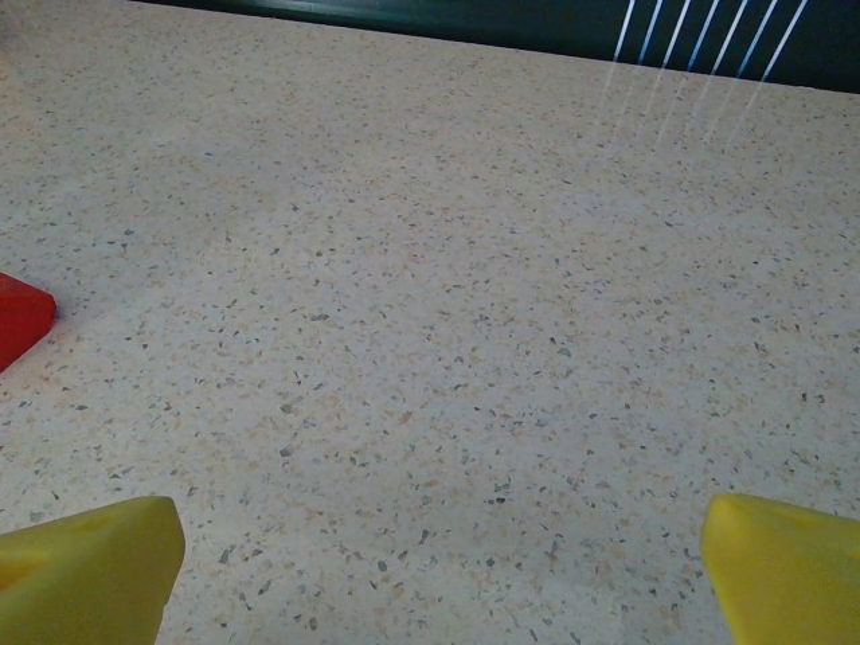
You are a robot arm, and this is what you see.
Along the tool axis, the long red lego sits beyond the tool tip by 11 cm.
Compared with the jaws, the long red lego is off to the left.
